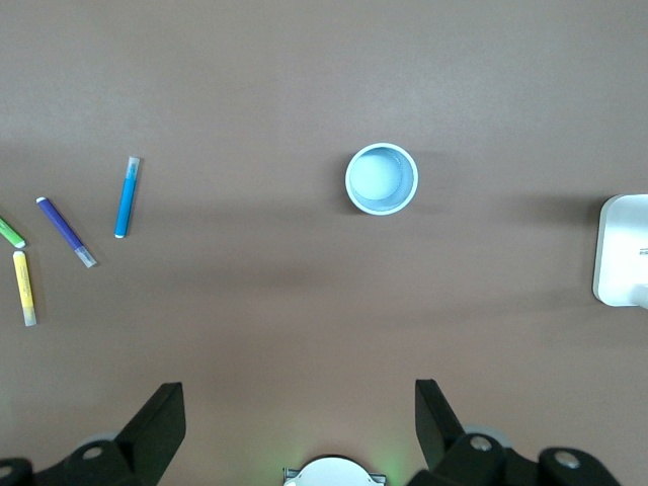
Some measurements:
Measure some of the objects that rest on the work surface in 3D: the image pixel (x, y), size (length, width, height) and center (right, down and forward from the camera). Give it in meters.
- light blue cup: [381, 179], [0.092, 0.090, 0.081], [0.075, -0.090, 0.543] m

